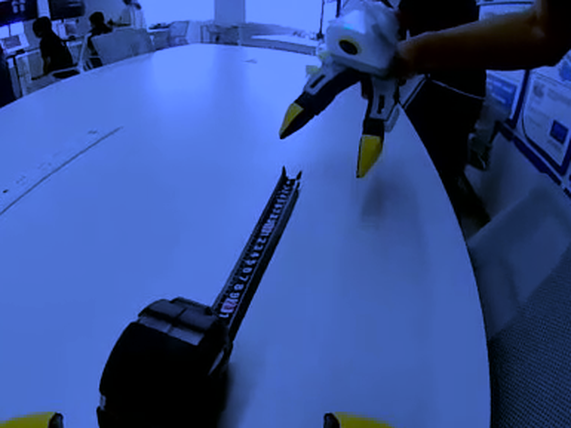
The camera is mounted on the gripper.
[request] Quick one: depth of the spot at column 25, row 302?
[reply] 0.186 m from the camera.
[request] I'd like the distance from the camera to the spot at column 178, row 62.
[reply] About 1.110 m.
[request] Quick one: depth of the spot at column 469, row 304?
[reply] I'd say 0.295 m.
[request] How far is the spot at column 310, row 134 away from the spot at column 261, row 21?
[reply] Somewhere around 5.724 m.
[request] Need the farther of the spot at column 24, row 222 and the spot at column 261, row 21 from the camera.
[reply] The spot at column 261, row 21 is farther.
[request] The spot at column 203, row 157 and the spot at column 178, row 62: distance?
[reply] It's about 0.915 m.
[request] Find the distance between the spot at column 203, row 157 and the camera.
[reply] That's 0.427 m.
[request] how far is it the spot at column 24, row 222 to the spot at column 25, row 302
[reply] The distance is about 0.128 m.
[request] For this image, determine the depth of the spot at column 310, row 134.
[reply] Maybe 0.574 m.
